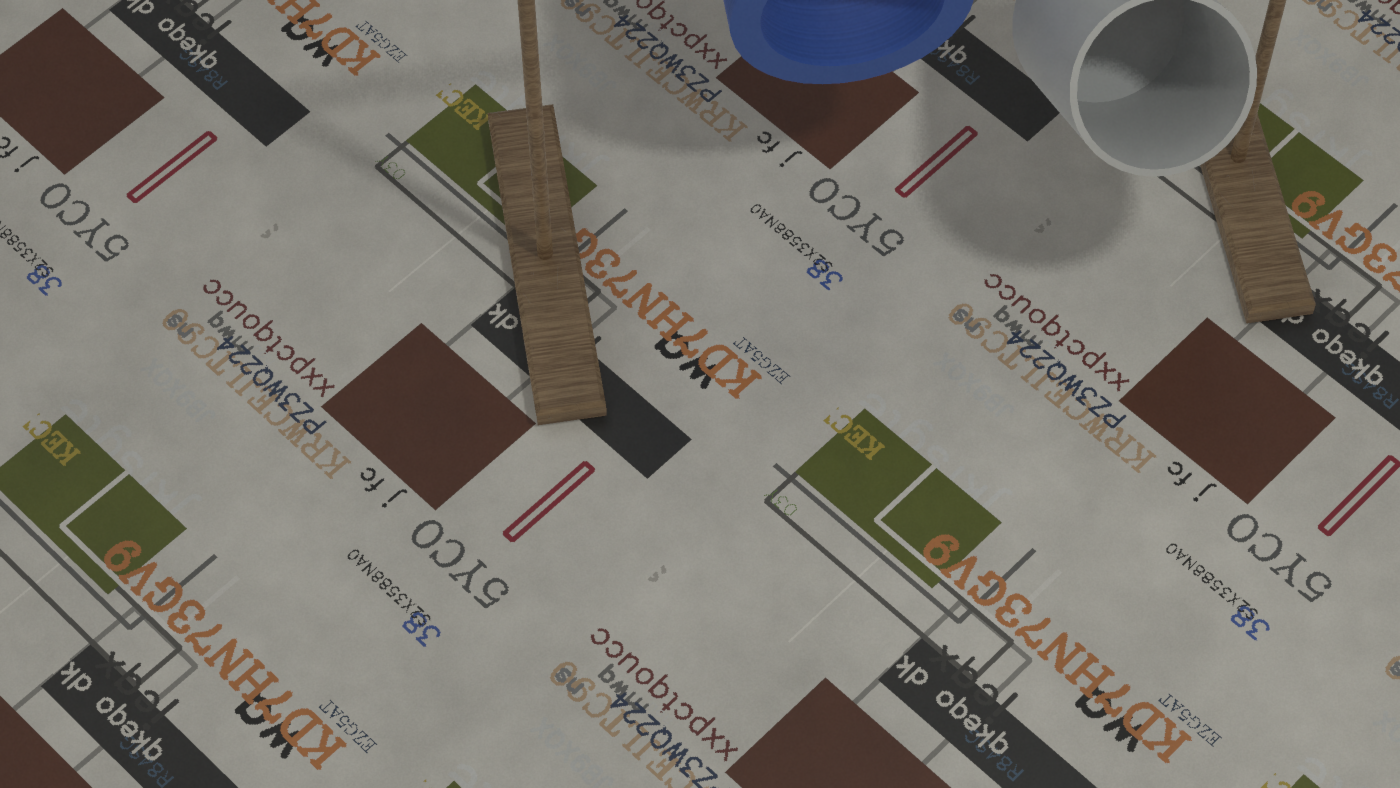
the spot at <114, 322> range from camera - 1.4 m.
the spot at <834, 139> depth - 1.5 m.
direct distance the spot at <443, 283>–the spot at <662, 382> - 0.1 m.
the spot at <786, 40> z-depth - 1.4 m.
camera-to-spot at <662, 382> distance - 1.4 m.
the spot at <443, 283> camera depth - 1.5 m.
sensor-to-spot at <679, 604> distance - 1.4 m.
